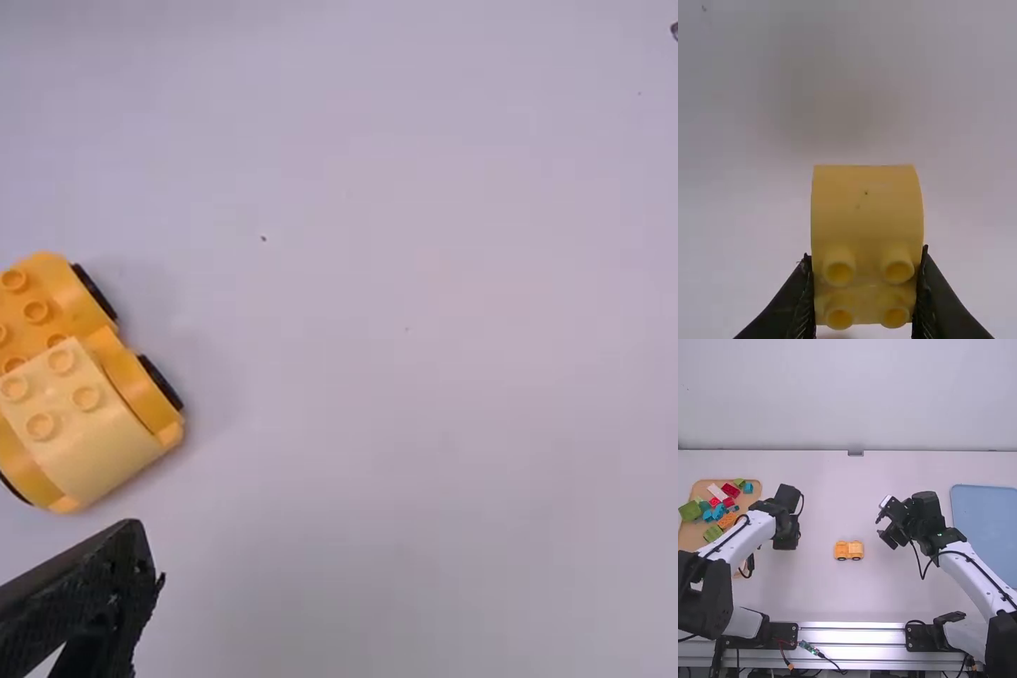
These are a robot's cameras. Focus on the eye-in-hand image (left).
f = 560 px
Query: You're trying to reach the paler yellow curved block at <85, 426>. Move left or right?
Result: left
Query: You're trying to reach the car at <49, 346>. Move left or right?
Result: left
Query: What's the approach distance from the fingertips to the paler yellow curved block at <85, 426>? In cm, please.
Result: 8.5
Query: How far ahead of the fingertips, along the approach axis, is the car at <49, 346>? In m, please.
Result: 0.114
